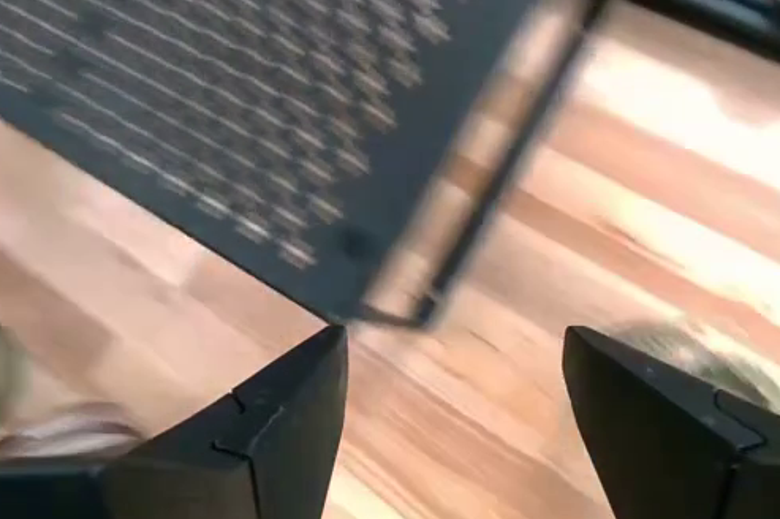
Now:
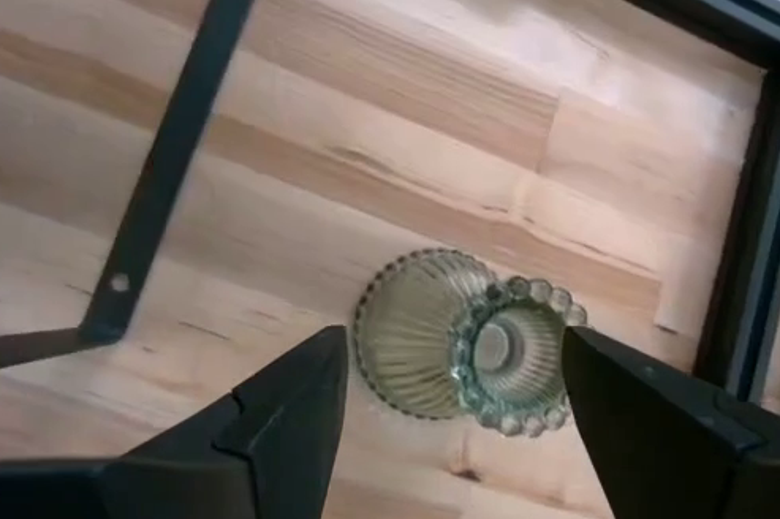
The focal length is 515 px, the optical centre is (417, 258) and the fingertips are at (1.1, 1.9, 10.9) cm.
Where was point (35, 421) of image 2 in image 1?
[370, 373]
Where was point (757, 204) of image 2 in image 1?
out of view
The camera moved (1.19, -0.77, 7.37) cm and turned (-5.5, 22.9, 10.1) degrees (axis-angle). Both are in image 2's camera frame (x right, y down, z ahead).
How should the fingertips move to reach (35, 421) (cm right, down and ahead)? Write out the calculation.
Match in image 1: (370, 373)
Lens distortion: small
With the camera's turn undone = (370, 373) rotated by (5.5, -22.9, -10.1) degrees = (166, 359)
Shift in x = 166 − 35 = 131 px
Pixels from centre = 166 − 417 = -251 px
Depth = (focal length × move right − pixels from centre × move ahead) / shift = (515 × 1.19 − (-251) × 7.37) / 131 = (612.85 − (-1849.87)) / 131 = 2462.72 / 131 = 18.8 cm
Right of the camera ≈ -14.2 cm
Down from the camera ≈ 6.1 cm
Offset = (right, down, depth) − fingertips = (-14.2, 6.1, 18.8) − (1.1, 1.9, 10.9) = (-15.3, 4.2, 7.9) cm
Between the fingers? no
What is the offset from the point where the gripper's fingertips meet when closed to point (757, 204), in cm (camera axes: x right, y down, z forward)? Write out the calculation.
Match in image 1: out of view, so can't triangulate
Depth by eye ≈ 23.3 cm
Right of the camera = (x − centre x) × depth / focal length = (757 − 417) × 23.3 / 515 = 15.4 cm
Down from the camera = (y − centre y) × depth / focal length = (204 − 258) × 23.3 / 515 = -2.4 cm
Offset = (right, down, depth) − fingertips = (15.4, -2.4, 23.3) − (1.1, 1.9, 10.9) = (14.3, -4.3, 12.4) cm
Between the fingers? no
